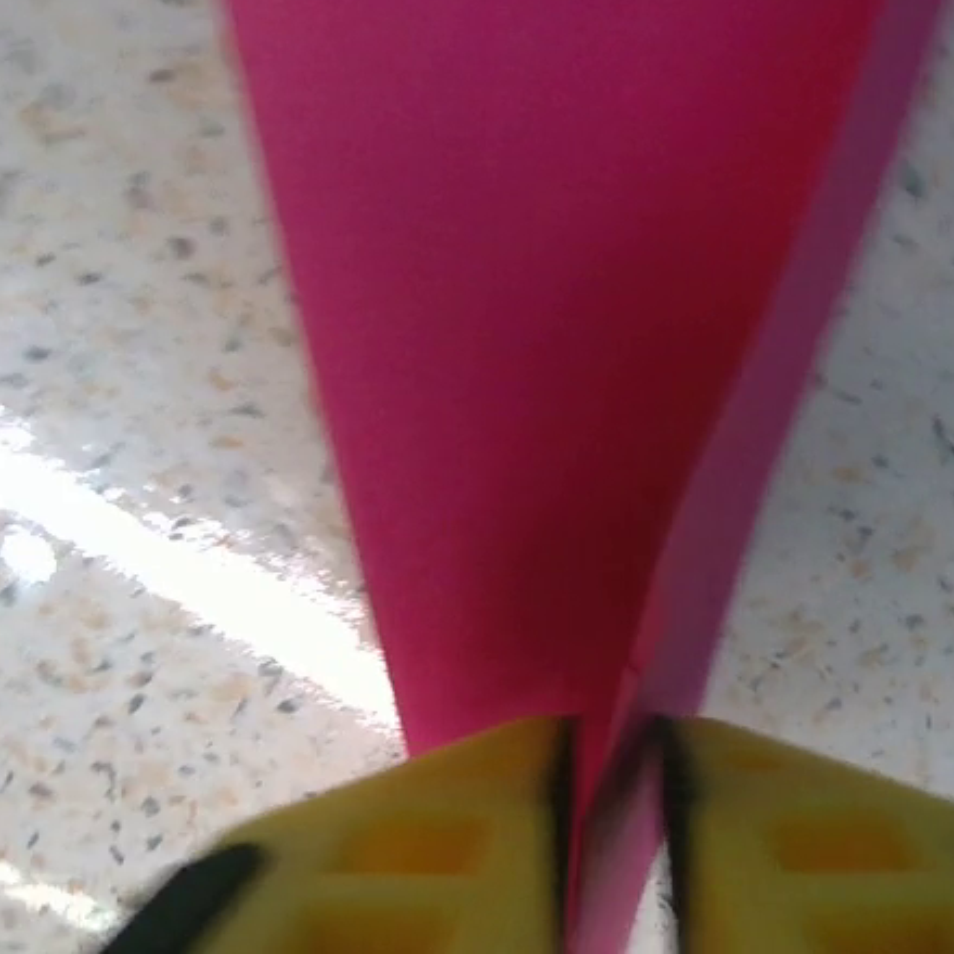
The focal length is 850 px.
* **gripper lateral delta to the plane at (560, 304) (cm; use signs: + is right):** -0.7
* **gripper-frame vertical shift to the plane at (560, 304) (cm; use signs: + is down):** -4.3
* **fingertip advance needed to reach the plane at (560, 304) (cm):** 2.8
